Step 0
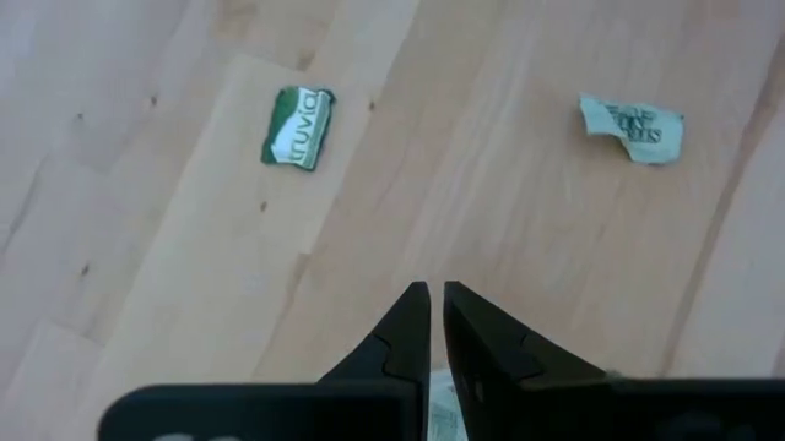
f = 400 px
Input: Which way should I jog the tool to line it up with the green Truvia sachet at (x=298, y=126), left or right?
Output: left
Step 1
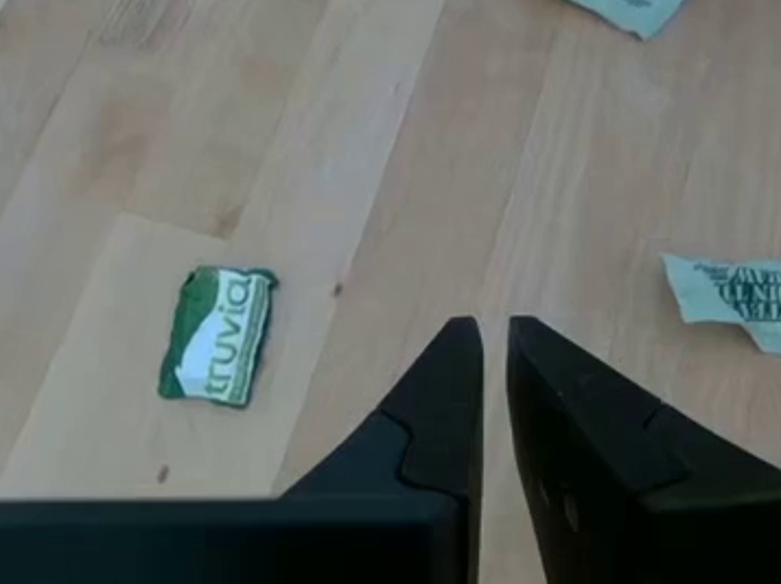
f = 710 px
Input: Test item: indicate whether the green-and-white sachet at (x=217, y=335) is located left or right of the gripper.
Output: left
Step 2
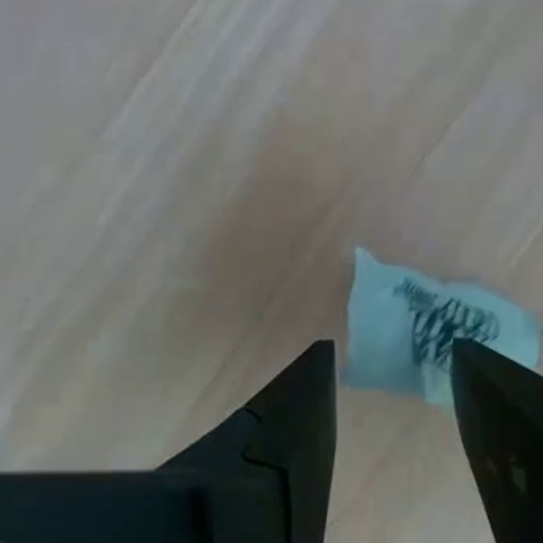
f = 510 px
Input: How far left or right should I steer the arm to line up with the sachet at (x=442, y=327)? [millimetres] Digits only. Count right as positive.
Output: 11
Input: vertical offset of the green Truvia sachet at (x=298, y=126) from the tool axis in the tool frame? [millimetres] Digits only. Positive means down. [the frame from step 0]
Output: -32
